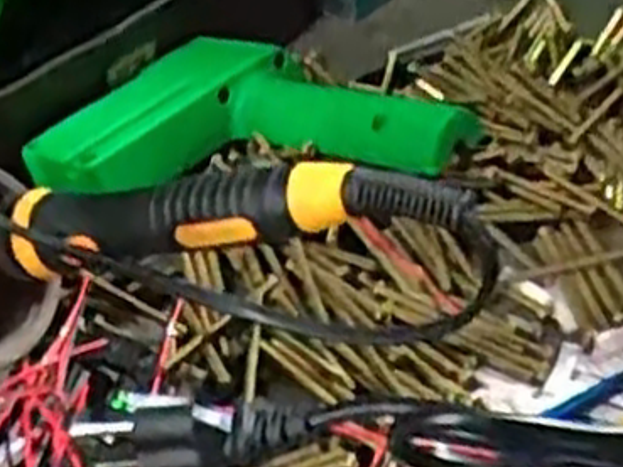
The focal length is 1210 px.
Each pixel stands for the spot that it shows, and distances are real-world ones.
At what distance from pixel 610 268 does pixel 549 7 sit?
175mm

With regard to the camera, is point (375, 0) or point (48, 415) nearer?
point (48, 415)

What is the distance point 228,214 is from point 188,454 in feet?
0.287

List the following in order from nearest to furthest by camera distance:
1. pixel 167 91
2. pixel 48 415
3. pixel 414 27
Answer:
pixel 48 415
pixel 167 91
pixel 414 27

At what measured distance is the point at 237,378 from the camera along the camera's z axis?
1.268 ft

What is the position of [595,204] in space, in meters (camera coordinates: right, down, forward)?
(0.100, -0.010, 0.429)

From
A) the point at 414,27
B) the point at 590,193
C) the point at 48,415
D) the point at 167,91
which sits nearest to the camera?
the point at 48,415

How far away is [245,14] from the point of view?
22.42 inches

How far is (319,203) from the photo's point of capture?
0.282 meters

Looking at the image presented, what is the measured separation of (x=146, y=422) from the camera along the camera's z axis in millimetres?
345

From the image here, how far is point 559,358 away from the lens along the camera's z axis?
1.235 feet

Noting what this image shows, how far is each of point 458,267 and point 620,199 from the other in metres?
0.062

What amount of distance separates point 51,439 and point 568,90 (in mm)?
253

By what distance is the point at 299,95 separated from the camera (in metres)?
0.470

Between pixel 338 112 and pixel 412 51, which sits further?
pixel 412 51

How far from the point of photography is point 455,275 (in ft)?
1.375

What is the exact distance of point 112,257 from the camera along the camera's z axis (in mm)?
321

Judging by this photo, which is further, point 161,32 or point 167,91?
point 161,32

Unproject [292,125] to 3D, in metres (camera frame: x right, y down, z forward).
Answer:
(-0.007, -0.041, 0.463)

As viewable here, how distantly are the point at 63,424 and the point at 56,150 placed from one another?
132 mm

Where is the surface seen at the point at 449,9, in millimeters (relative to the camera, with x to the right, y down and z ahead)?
(66, -106, 578)

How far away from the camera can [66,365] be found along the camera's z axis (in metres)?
0.387

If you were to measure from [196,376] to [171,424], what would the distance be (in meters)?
0.047
